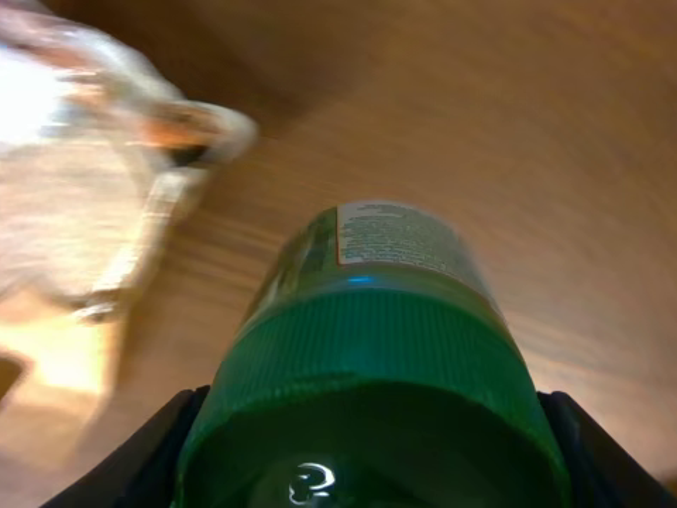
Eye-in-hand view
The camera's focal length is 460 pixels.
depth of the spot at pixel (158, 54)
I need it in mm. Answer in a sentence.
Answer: Measured from the camera, the spot at pixel (158, 54) is 230 mm away.
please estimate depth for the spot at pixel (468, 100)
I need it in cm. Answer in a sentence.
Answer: The spot at pixel (468, 100) sits 22.4 cm from the camera.
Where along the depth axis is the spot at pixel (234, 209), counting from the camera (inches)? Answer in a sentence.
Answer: The z-distance from the camera to the spot at pixel (234, 209) is 9.8 in.
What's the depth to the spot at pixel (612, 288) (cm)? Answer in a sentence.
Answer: Seen from the camera, the spot at pixel (612, 288) lies at a depth of 24.4 cm.
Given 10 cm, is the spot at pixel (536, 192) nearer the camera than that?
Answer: No.
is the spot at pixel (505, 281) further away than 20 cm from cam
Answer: Yes.
